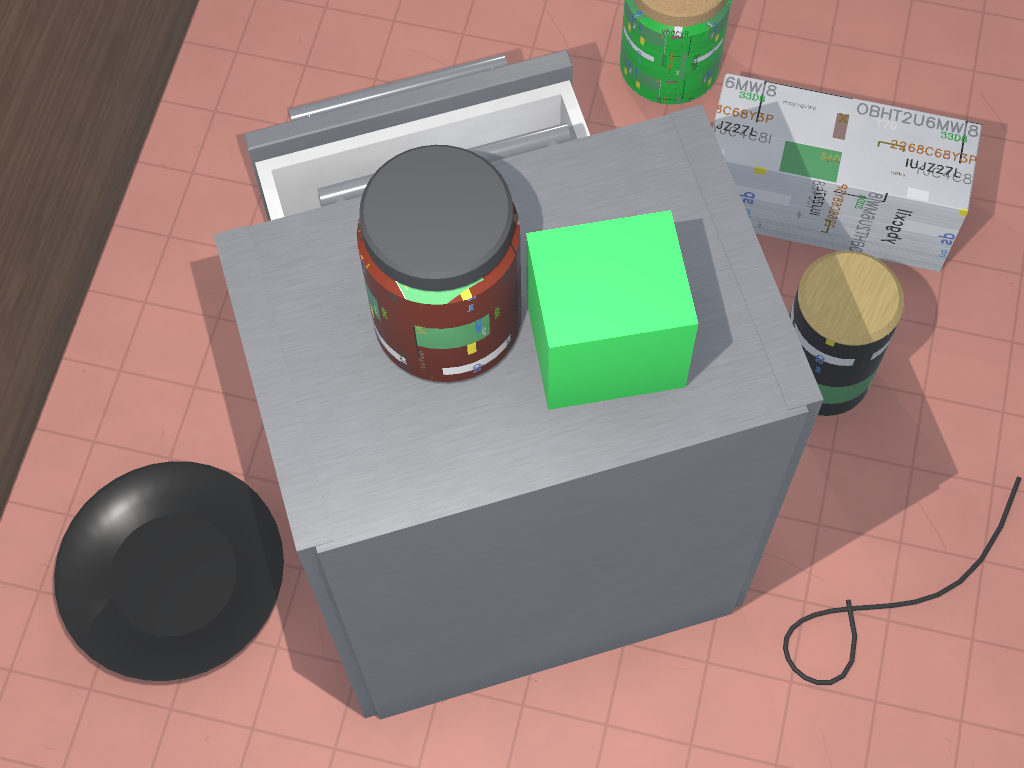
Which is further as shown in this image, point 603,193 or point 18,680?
point 18,680

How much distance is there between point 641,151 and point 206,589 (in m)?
0.446

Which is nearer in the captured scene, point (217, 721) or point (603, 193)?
point (603, 193)

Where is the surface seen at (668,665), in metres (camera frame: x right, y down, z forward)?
(0.100, 0.180, 1.084)

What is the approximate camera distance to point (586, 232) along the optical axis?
29.56 inches

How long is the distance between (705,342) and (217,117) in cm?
57.6

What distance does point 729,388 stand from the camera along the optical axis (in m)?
0.794

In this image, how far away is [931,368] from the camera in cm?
116.6

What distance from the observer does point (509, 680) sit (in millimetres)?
1081

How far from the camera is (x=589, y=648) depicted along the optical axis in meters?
1.068

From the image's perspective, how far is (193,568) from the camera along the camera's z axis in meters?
1.110

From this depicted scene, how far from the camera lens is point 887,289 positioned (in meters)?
1.055

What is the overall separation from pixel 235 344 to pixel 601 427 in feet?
1.509

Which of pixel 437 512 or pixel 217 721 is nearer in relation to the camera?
pixel 437 512

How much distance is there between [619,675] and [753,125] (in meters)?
0.378

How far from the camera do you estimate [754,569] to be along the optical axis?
102.8 cm

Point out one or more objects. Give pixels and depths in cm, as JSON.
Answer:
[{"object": "block", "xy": [610, 309], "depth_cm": 73.5}, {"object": "plate", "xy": [169, 571], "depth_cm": 110.9}]

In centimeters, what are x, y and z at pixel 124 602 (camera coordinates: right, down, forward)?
(-25.2, 14.2, 110.1)
